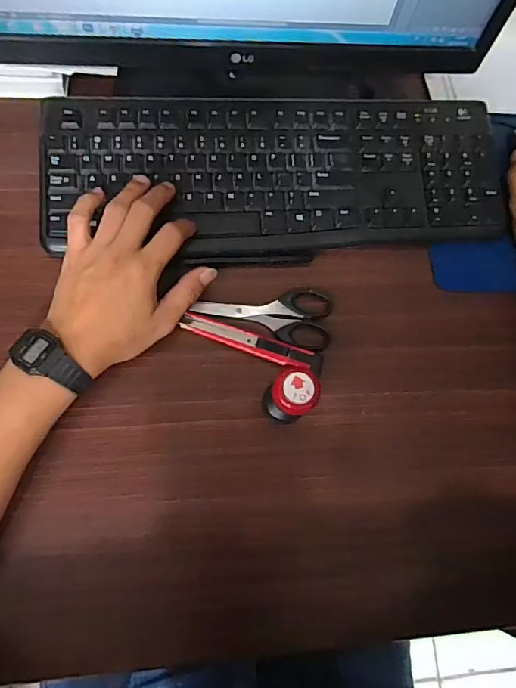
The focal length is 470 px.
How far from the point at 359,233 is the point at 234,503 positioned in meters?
0.273

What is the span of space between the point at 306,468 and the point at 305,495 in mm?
23

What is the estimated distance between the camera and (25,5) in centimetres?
34.8

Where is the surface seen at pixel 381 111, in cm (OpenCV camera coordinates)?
(12.3, -23.1, 46.5)

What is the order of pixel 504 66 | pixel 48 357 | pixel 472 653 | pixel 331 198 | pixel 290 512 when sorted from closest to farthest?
pixel 48 357 → pixel 290 512 → pixel 331 198 → pixel 504 66 → pixel 472 653

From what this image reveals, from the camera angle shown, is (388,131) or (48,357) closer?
(48,357)

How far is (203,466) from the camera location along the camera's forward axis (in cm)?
40.0

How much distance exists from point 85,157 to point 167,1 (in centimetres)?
14.4

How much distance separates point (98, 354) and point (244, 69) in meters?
0.331

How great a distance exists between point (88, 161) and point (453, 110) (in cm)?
36.5

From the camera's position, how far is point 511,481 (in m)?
0.413

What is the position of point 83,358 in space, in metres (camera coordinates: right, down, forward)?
(-0.135, 0.011, 0.361)

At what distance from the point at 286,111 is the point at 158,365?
0.896 feet

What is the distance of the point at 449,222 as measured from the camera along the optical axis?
18.00 inches

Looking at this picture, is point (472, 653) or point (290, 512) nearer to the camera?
point (290, 512)

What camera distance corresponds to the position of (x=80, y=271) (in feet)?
1.230

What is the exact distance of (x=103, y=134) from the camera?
1.407 ft

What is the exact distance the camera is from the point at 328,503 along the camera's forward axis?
40.1 centimetres

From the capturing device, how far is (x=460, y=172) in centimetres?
46.6

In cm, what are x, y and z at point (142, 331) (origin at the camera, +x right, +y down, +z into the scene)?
(-9.4, -1.0, 38.2)

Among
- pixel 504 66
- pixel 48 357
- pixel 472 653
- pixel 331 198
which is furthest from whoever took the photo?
pixel 472 653

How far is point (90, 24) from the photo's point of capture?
36.6 cm

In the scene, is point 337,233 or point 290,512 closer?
point 290,512
